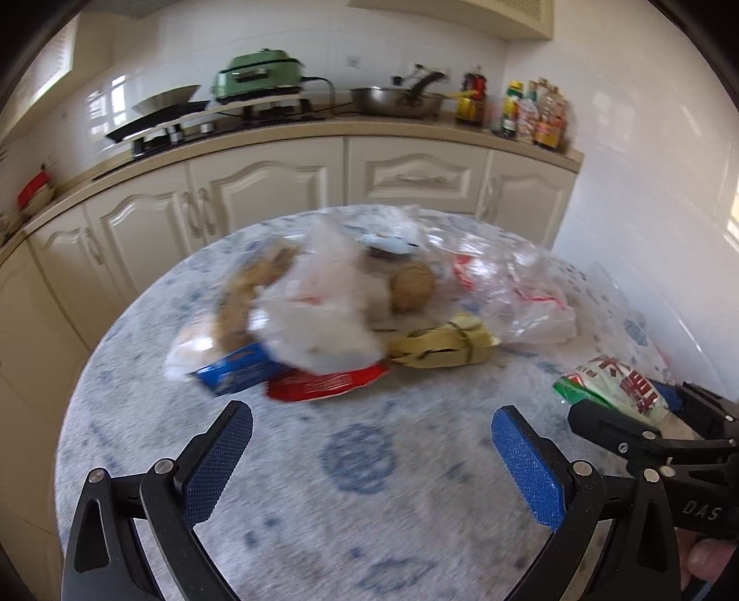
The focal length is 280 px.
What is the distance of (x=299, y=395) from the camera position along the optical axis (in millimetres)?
151

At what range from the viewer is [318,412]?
0.509 feet

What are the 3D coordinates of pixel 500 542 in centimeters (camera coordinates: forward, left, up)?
(10.1, -6.4, -10.8)

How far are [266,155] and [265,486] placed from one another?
0.68 metres

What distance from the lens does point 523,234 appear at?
2.904 feet

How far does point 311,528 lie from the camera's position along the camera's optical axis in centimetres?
10.9

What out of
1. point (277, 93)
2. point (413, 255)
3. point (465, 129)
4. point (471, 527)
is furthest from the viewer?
point (465, 129)

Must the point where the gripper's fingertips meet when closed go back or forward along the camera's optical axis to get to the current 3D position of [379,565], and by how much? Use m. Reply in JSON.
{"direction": "back", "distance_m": 0.034}

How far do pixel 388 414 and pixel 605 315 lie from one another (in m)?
0.25

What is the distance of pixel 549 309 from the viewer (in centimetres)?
16.5

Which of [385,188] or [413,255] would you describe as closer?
[413,255]

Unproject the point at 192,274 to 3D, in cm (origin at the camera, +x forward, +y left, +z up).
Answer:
(24.6, 17.6, 4.9)

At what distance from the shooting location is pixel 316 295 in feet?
0.49

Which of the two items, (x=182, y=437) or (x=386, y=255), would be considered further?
(x=386, y=255)

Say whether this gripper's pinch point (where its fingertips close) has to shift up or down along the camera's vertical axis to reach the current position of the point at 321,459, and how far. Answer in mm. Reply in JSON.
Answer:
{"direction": "down", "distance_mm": 35}

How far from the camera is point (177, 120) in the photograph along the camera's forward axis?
0.51 metres

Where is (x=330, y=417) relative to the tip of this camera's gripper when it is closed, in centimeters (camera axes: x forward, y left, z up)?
(2.3, 2.2, -1.7)

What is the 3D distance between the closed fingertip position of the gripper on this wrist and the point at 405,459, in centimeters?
4.0

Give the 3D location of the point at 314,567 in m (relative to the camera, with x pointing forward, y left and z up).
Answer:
(0.094, 0.025, -0.110)

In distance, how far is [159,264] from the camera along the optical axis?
687 millimetres

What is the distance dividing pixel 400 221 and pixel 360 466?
0.23 metres

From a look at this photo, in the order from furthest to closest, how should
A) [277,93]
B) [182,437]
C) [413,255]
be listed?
[277,93], [413,255], [182,437]

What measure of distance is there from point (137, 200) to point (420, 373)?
2.716 feet

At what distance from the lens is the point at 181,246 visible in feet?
2.20

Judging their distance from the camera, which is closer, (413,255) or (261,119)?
(413,255)

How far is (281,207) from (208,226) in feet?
0.69

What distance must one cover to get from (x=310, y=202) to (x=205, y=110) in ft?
1.38
